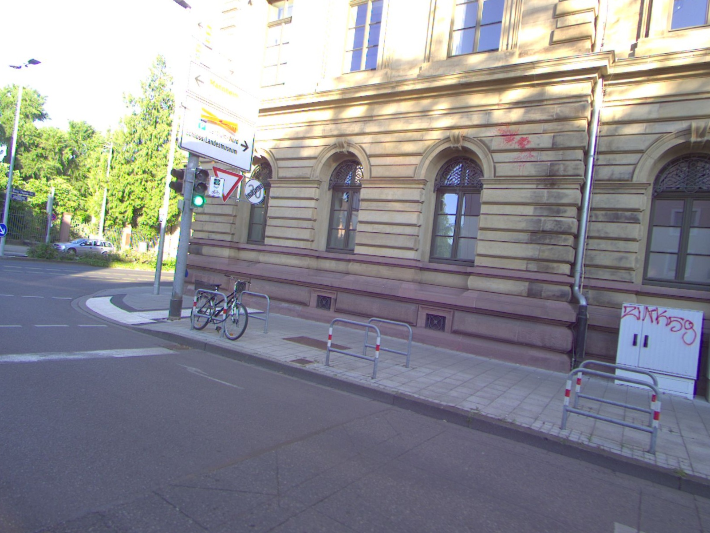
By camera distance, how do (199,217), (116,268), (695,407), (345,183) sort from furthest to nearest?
(116,268) > (199,217) > (345,183) > (695,407)

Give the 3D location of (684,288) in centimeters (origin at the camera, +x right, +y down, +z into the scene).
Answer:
(618, 41, 795)

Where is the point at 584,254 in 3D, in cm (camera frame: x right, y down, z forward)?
(445, -23, 833)

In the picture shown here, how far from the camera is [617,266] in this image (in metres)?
8.10

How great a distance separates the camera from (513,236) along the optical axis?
8.87 m

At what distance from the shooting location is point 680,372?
6934 millimetres

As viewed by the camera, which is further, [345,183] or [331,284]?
[345,183]

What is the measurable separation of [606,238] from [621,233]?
265 mm

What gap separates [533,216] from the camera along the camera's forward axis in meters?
8.72

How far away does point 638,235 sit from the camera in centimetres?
795

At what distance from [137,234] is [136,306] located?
125ft

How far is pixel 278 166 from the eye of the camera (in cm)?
1267

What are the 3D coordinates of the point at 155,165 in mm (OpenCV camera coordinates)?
(-19335, -9418, 43839)

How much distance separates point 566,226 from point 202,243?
35.0 ft

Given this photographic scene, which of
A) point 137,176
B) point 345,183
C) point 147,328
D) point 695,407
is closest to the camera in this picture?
point 695,407

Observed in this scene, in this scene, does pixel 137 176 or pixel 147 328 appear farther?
pixel 137 176

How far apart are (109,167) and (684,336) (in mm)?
47920

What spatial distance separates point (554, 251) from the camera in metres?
8.36

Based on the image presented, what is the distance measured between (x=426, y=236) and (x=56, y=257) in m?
20.4

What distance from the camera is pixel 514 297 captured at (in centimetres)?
873

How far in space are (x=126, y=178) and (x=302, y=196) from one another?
35933 mm

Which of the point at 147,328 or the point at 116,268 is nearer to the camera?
the point at 147,328

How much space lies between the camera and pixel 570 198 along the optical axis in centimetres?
828
